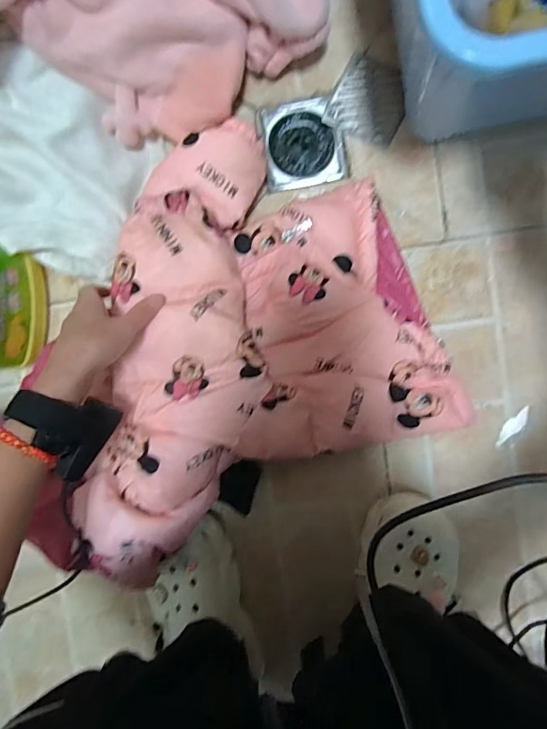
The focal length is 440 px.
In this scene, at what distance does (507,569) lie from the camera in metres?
0.55

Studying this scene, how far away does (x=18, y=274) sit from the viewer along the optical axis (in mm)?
502

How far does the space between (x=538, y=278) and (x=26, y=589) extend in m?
0.73

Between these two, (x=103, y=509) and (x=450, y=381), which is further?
(x=450, y=381)

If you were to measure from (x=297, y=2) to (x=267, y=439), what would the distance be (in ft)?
1.47

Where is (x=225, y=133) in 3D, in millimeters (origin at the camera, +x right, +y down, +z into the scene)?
(-53, -256, 474)

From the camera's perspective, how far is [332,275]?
48.5cm

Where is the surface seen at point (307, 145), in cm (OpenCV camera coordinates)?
(4.3, -27.4, 53.4)

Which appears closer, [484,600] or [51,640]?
[484,600]

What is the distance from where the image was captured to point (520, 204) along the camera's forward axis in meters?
0.51

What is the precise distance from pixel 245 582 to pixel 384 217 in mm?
493

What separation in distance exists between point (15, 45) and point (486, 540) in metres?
0.76

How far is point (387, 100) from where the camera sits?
0.51 m

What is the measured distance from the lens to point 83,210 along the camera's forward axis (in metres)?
0.48

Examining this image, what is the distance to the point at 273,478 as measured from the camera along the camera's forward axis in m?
0.56

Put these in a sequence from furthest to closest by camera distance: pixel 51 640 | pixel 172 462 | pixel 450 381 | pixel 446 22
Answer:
pixel 51 640, pixel 450 381, pixel 172 462, pixel 446 22

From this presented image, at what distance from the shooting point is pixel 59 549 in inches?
18.54

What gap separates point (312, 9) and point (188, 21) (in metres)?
0.13

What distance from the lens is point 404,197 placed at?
0.52 m

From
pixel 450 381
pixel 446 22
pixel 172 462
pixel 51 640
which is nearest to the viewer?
pixel 446 22

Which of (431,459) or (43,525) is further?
(431,459)

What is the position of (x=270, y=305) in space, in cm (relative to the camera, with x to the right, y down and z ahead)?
(-0.3, -6.7, 49.2)

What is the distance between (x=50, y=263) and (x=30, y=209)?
0.227 feet
